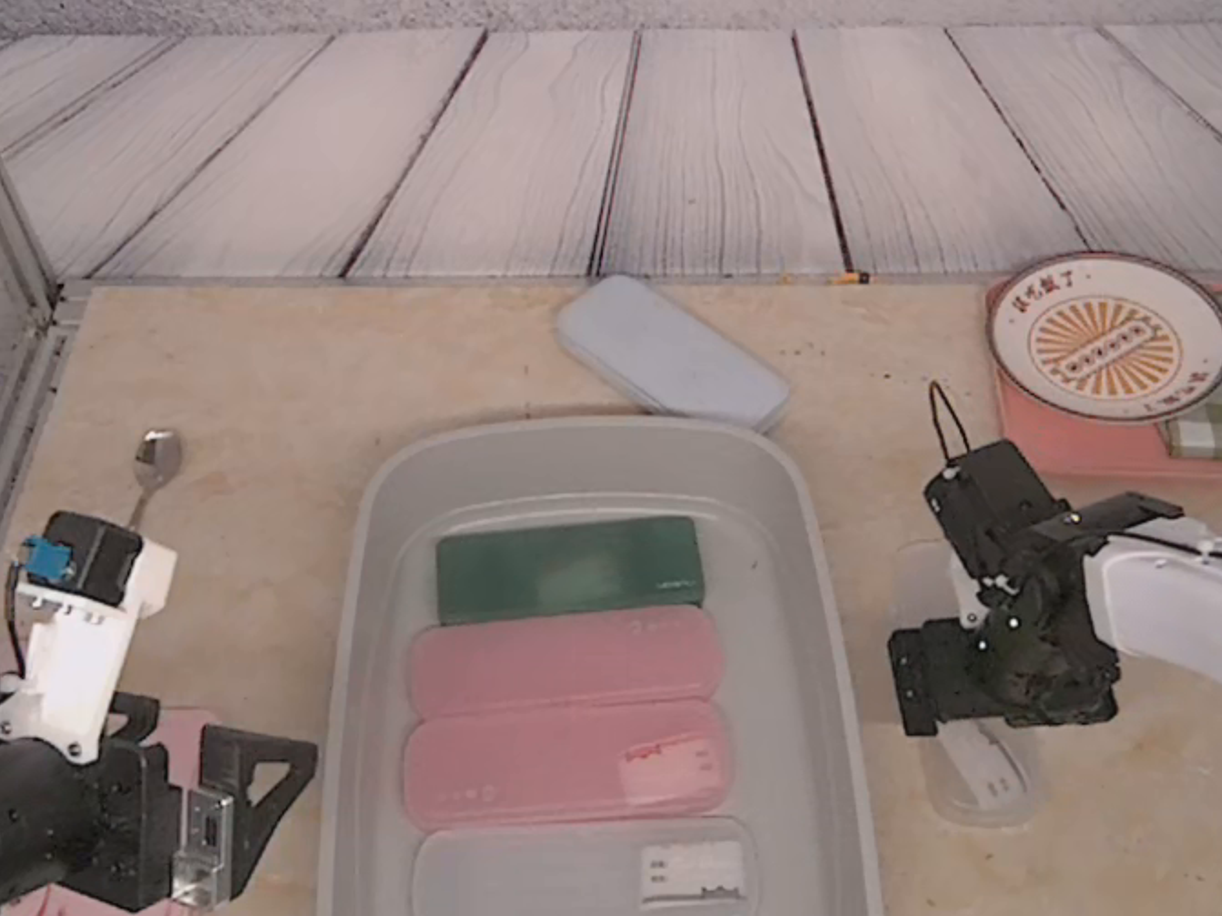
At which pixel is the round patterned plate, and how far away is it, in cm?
(1088, 335), 117.8 cm
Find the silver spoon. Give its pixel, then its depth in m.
(157, 450), 1.101 m
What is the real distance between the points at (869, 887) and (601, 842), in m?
0.178
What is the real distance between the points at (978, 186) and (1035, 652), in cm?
53.7
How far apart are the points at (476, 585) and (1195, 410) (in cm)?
58.3
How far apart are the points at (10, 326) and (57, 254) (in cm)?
8.1
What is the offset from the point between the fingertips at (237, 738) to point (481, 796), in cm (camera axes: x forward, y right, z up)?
26.4, 8.6, -10.6
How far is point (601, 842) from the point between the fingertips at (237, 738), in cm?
32.8
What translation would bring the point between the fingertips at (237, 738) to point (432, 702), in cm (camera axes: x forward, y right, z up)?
33.6, 4.5, -6.1
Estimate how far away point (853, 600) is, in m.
1.036
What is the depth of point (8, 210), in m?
1.183
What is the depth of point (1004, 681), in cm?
82.3
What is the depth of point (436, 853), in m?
0.883
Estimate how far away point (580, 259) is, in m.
1.252
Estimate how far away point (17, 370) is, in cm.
123.9
